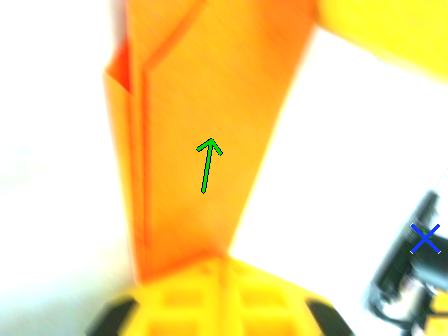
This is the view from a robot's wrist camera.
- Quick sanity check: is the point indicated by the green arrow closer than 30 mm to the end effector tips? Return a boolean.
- False
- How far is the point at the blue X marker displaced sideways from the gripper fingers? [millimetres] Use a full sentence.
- The side-to-side move that centers the gripper on the point at the blue X marker is 244 mm right.
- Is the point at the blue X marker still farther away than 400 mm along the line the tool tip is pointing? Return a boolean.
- False
